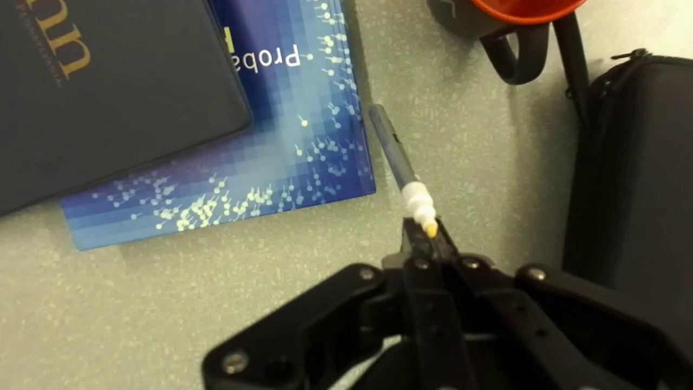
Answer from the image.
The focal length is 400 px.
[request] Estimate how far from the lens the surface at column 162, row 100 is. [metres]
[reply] around 0.229 metres
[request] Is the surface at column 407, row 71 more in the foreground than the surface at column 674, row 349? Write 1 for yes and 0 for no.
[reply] 0
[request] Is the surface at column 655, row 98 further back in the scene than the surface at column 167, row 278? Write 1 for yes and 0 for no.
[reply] 0
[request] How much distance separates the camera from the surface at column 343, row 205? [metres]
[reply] around 0.310 metres
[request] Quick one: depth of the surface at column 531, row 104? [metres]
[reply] around 0.300 metres
